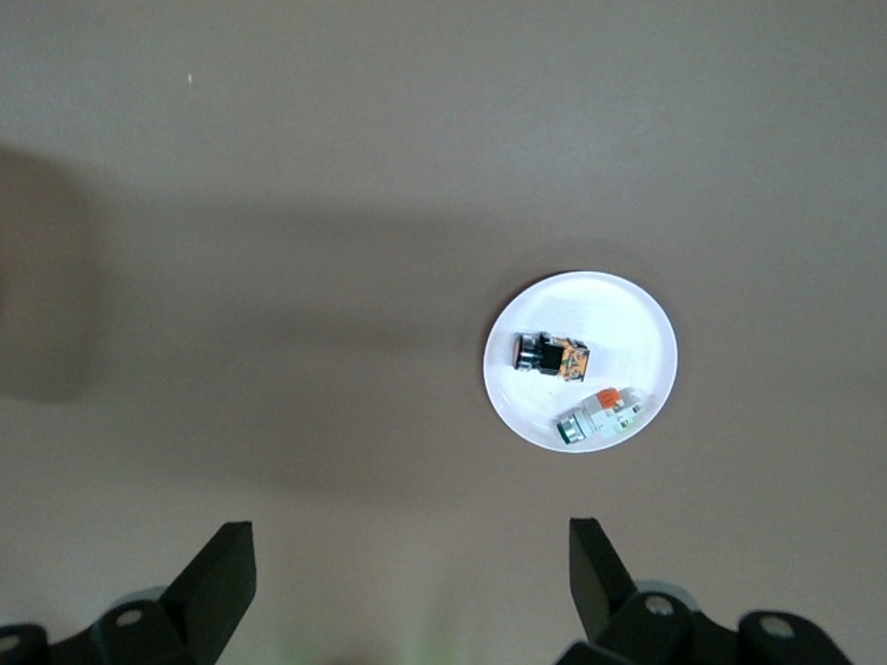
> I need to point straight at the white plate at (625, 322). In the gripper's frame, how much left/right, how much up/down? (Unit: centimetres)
18 right / 3 up
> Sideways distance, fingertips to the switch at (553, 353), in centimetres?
11 right
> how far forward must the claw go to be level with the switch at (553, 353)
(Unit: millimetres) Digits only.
340
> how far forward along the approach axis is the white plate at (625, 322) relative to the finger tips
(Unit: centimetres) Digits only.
35
